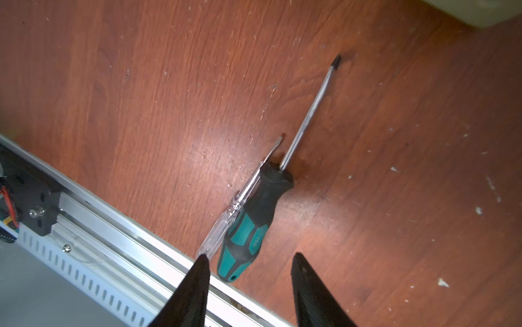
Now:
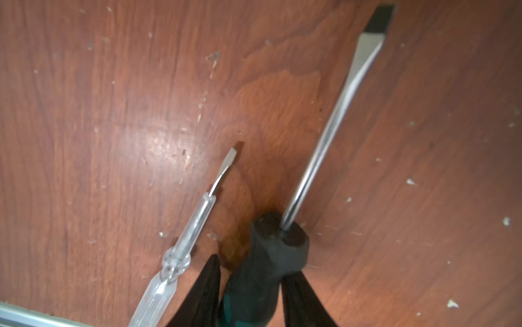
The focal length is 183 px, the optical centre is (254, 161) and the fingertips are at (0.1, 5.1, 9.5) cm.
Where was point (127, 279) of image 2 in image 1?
[202, 214]
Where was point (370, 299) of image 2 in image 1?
[368, 263]
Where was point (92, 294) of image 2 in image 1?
[180, 221]
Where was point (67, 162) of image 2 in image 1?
[190, 135]
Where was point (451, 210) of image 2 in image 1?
[428, 194]
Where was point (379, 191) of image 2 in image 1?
[371, 173]
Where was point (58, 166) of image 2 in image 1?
[185, 137]
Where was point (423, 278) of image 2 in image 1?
[412, 252]
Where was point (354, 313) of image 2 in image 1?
[356, 273]
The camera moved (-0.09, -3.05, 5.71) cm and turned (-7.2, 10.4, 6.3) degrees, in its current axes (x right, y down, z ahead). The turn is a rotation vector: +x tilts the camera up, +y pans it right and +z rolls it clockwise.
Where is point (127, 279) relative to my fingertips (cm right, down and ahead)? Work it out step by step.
In image 1: (202, 214)
Lens distortion: small
Corrected for the turn = (202, 214) rotated by (7.2, -10.4, -6.3) degrees = (171, 200)
Shift in y = 200 - 279 = -79 px
Pixels from centre = 200 - 161 = 39 px
Depth = (focal length × move down - pixels from centre × move ahead) / shift = (183 × (-3.05) - 39 × 5.71) / (-79) = (-558.15 - 222.69) / (-79) = -780.84 / (-79) = 9.9 cm
Right of the camera ≈ -6.9 cm
Down from the camera ≈ 6.0 cm
From the fingertips = (right, down, depth) - fingertips = (-6.9, 6.0, 9.9) - (0.1, 5.1, 9.5) = (-7.0, 0.9, 0.4) cm
Would closing now pinch that exact spot? no
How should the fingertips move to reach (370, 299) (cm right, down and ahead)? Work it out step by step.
In image 1: (368, 263)
Lens distortion: small
Corrected for the turn = (368, 263) rotated by (7.2, -10.4, -6.3) degrees = (329, 218)
Shift in y = 218 - 299 = -81 px
Pixels from centre = 218 - 161 = 57 px
Depth = (focal length × move down - pixels from centre × move ahead) / shift = (183 × (-3.05) - 57 × 5.71) / (-81) = (-558.15 - 325.47) / (-81) = -883.62 / (-81) = 10.9 cm
Right of the camera ≈ 7.0 cm
Down from the camera ≈ 7.6 cm
From the fingertips = (right, down, depth) - fingertips = (7.0, 7.6, 10.9) - (0.1, 5.1, 9.5) = (6.9, 2.5, 1.4) cm
Would closing now pinch that exact spot? no
